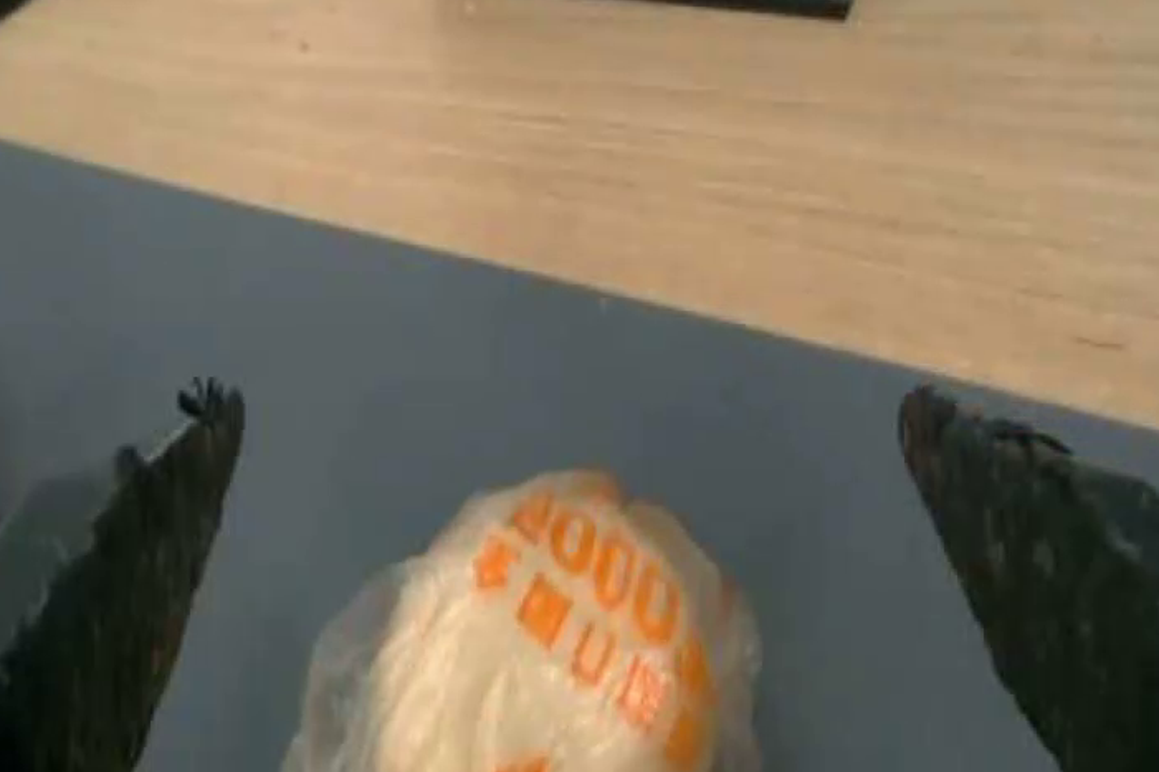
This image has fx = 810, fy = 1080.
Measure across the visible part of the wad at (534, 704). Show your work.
Physical size ≈ 9.6 cm
Opposite edges: (301, 704), (754, 704)
Size in the image = 754 - 301 = 453 px
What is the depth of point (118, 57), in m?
0.40
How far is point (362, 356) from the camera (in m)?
0.27
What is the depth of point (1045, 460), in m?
0.10
